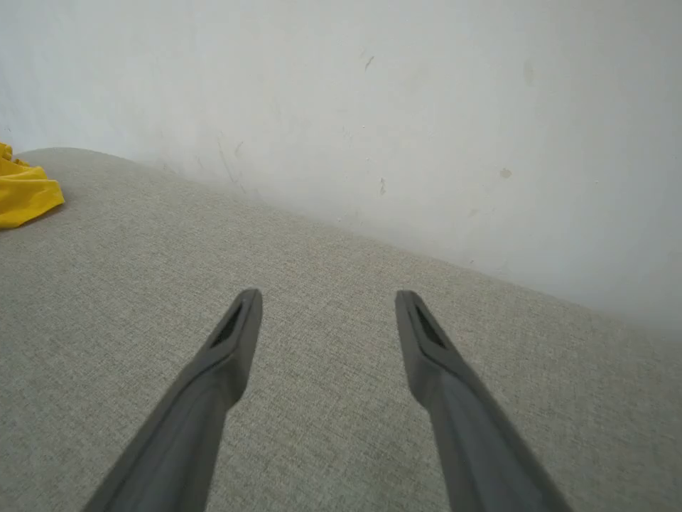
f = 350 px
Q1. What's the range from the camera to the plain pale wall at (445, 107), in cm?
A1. That's 33.0 centimeters.

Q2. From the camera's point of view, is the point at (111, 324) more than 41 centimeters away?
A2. no

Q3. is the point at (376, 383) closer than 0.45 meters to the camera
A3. yes

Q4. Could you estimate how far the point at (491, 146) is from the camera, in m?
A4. I'd say 0.327 meters.

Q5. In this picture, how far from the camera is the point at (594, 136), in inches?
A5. 11.1 inches.

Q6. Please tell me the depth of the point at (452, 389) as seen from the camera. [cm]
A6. Its depth is about 7.3 centimeters.

